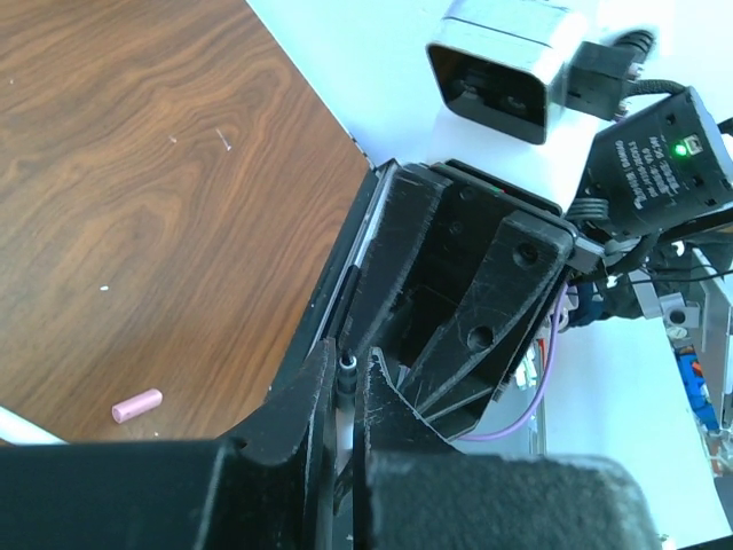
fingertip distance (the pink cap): 9.0 in
